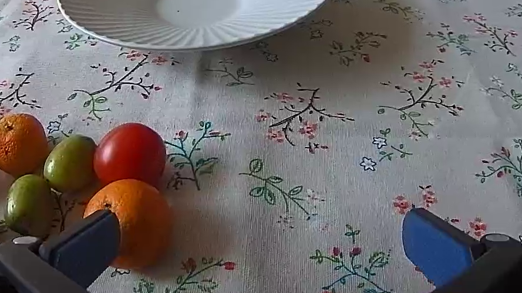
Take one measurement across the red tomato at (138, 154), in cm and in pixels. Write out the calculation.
Actual size ≈ 3.5 cm
Edge pixels: (95, 151), (166, 157)
Size in pixels = √((166 - 95)² + (157 - 151)²) = 71 px
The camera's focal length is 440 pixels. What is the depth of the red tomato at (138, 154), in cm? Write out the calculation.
Depth = focal length · actual size / size in pixels = 440 · 3.5 / 71 = 21.7 cm
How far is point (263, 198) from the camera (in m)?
0.216
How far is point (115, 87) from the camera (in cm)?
27.1
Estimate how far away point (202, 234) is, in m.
0.200
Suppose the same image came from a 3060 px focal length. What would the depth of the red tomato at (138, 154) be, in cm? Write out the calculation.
Depth = focal length · actual size / size in pixels = 3060 · 3.5 / 71 = 150.8 cm
